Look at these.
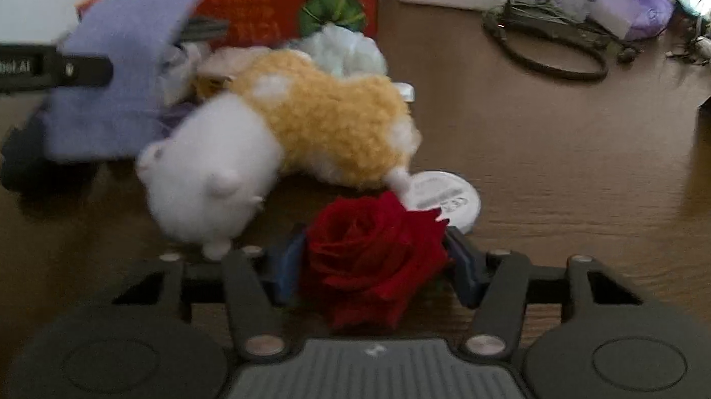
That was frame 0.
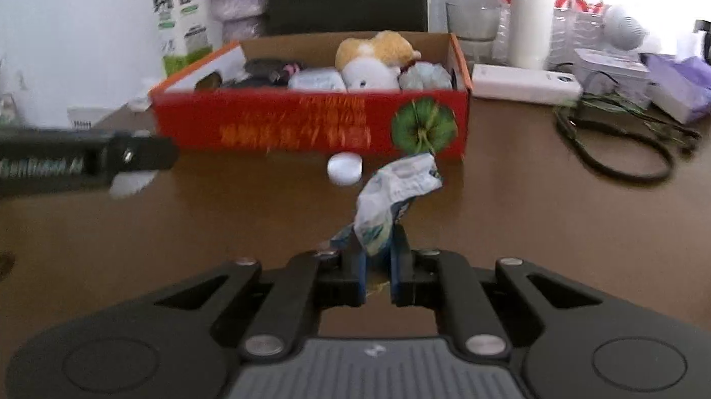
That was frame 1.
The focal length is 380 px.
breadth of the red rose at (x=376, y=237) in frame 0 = 44 mm
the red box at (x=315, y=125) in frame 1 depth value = 336 mm
